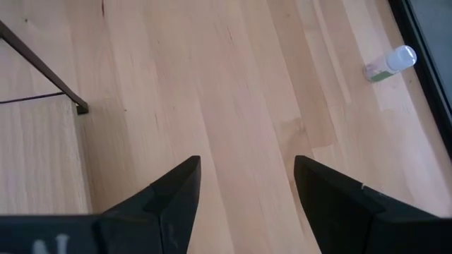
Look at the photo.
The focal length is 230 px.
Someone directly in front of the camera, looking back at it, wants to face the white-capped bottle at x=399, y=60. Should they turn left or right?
left

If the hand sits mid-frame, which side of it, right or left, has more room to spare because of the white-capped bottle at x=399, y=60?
left

